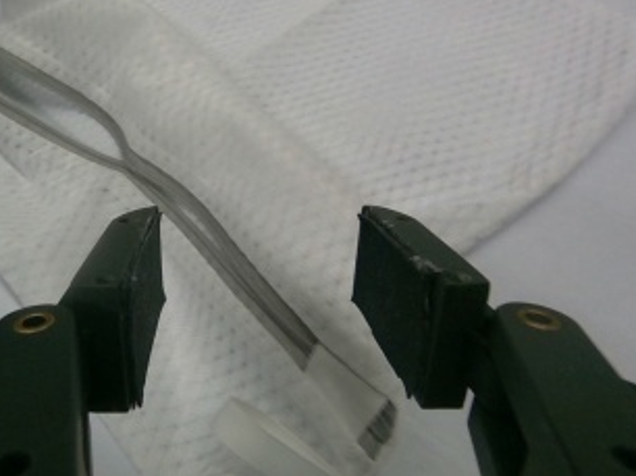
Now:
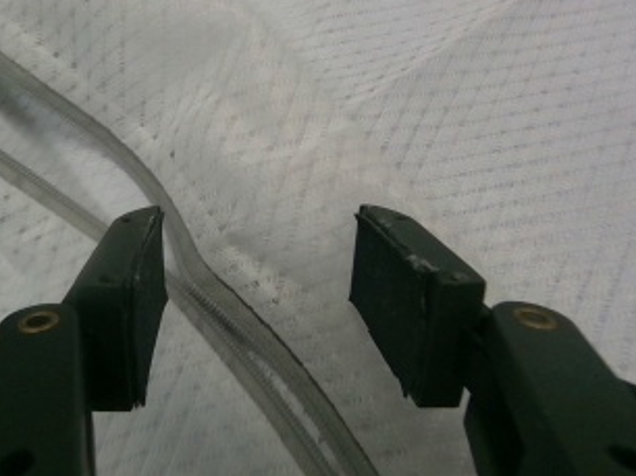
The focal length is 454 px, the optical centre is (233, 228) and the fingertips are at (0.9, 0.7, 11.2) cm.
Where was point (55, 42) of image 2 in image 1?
[43, 44]
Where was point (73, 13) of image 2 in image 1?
[53, 25]
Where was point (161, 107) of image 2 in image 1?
[109, 72]
